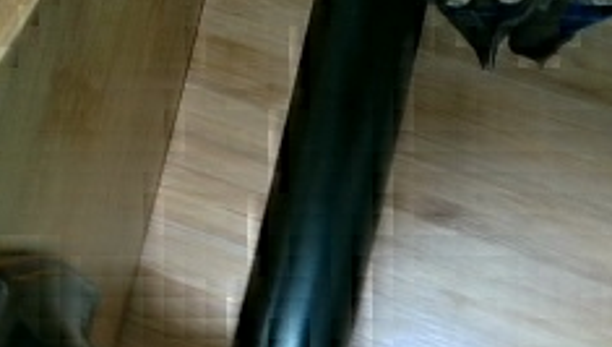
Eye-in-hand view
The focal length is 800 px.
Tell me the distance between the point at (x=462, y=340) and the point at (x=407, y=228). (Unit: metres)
About 0.031 metres.

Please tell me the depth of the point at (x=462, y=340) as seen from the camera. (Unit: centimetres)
About 19.7 centimetres.

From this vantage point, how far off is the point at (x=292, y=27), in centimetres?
About 21.3 centimetres.

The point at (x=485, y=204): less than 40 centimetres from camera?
Yes.

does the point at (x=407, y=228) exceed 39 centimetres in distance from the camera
No.

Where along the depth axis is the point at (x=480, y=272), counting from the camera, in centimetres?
About 19.9 centimetres.

